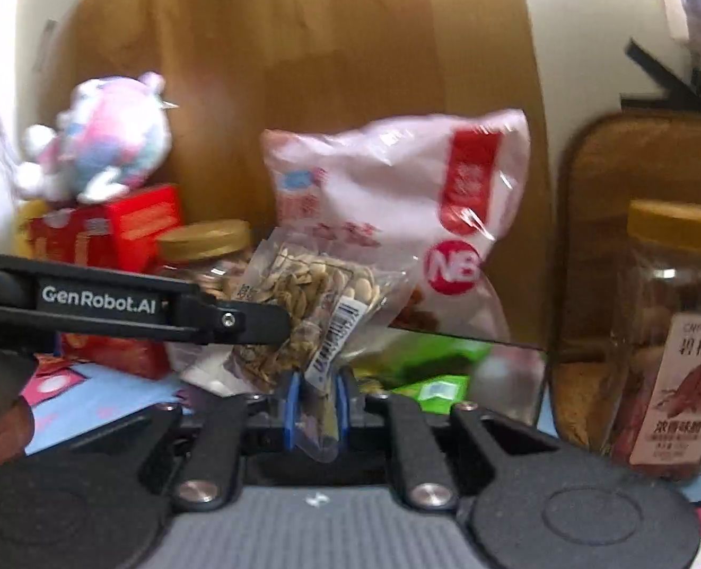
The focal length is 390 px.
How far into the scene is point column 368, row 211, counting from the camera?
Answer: About 308 millimeters
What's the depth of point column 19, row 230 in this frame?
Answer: About 421 millimeters
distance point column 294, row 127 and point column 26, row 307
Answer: About 333 millimeters
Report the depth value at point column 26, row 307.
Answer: About 80 millimeters
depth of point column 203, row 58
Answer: About 375 millimeters
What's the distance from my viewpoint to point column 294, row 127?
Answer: About 368 millimeters
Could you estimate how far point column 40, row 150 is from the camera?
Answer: About 368 millimeters
